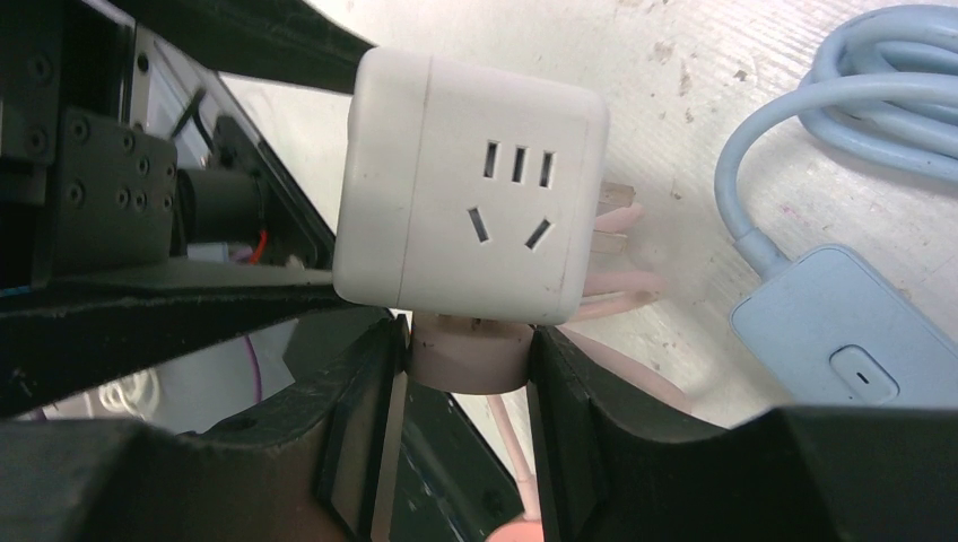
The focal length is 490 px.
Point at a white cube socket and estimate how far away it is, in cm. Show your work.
Position in the image: (477, 151)
Endpoints: (344, 171), (596, 207)
Size in the image = √((596 - 344)² + (207 - 171)²) = 255 px
True size ≈ 5.5 cm
Distance from the camera = focal length × true size / size in the image = 490 × 5.5 / 255 = 10.6 cm
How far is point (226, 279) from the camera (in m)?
0.127
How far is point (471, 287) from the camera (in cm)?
10.8
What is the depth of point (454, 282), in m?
0.107
